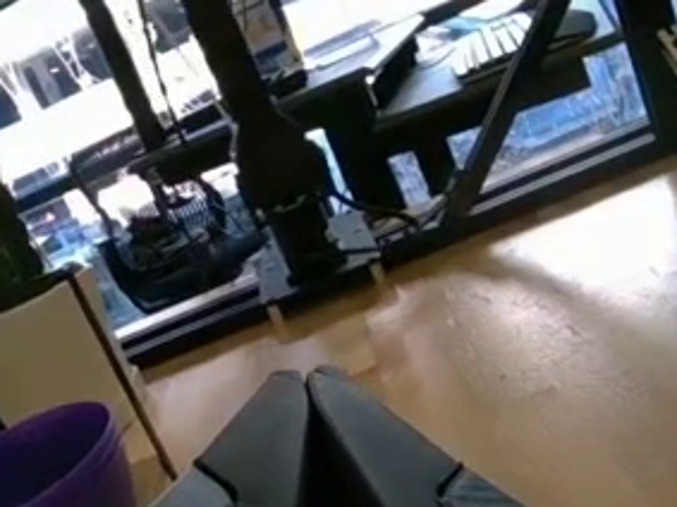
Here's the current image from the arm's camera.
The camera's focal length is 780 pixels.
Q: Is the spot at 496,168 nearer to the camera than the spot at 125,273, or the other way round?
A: spot at 496,168
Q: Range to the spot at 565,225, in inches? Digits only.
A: 28.9
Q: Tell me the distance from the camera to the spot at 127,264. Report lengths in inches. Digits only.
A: 107.0
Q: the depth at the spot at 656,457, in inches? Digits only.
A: 15.7
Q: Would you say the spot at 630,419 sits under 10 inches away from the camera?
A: No.
